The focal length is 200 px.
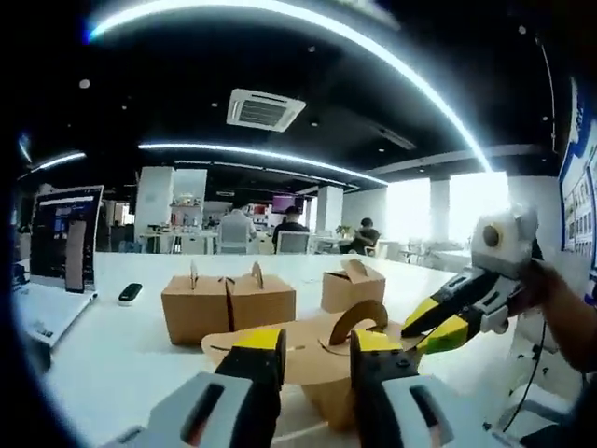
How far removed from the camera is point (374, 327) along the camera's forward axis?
17.0cm

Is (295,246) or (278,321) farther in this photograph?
(295,246)

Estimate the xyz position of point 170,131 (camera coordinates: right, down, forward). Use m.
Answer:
(-2.488, -1.898, 2.347)

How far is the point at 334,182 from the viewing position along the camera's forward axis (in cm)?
546.8

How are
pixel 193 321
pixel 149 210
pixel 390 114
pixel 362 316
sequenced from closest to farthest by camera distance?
pixel 362 316 → pixel 193 321 → pixel 390 114 → pixel 149 210

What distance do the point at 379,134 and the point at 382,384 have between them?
3.59 metres

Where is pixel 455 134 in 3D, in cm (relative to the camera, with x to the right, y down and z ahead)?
(242.0, -178.7, 232.5)

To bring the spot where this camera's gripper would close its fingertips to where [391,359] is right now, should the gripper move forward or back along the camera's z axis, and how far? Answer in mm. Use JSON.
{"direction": "back", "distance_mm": 55}

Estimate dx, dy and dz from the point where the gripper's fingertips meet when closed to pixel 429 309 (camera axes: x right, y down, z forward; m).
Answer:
(0.115, 0.016, 0.033)

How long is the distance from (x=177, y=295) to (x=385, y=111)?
300.1 centimetres

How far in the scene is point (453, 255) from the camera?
196.8cm

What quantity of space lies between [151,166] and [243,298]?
5.47 metres

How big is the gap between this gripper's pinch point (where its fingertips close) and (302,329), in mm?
57

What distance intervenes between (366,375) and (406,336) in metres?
0.12

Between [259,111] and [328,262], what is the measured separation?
7.180ft

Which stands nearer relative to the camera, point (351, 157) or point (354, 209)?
point (351, 157)

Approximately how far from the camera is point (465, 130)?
1801 mm

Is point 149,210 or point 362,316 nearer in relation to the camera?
point 362,316

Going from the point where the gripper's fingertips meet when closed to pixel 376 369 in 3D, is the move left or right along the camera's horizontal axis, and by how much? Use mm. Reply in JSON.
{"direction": "right", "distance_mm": 28}

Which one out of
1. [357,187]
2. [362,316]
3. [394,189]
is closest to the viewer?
[362,316]

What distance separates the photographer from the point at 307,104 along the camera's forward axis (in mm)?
2192

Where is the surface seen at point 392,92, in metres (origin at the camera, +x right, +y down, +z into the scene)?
(0.974, -1.814, 1.774)

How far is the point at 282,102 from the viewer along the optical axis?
74.54 inches

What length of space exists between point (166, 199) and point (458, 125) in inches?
229.95

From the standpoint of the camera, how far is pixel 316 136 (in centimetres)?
316.9

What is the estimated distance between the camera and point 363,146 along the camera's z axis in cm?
341.5

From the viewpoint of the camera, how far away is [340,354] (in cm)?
13.0
